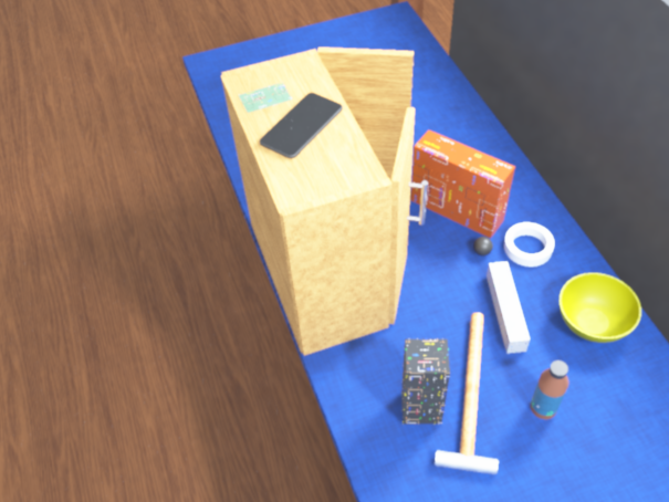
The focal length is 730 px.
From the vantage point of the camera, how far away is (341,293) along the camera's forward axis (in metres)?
1.367

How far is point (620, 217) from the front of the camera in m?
1.793

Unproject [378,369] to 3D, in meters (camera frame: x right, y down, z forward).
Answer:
(0.088, 0.237, 1.458)

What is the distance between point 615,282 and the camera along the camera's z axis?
149.6 centimetres

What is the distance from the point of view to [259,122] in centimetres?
129.2

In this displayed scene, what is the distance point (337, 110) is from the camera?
1.291m

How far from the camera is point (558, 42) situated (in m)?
1.828

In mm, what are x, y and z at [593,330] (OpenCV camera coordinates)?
(529, 162, 1488)

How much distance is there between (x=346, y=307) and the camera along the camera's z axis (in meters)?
1.410

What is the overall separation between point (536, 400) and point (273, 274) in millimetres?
590

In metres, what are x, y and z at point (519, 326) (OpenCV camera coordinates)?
(0.368, 0.151, 1.452)

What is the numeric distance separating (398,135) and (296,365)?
3.955 ft

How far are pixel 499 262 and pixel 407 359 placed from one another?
415 mm

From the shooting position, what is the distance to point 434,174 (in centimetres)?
162.2

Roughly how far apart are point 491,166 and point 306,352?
550 millimetres

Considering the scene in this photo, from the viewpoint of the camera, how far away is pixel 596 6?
164.2cm

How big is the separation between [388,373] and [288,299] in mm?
250

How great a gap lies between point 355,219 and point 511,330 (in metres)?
0.442
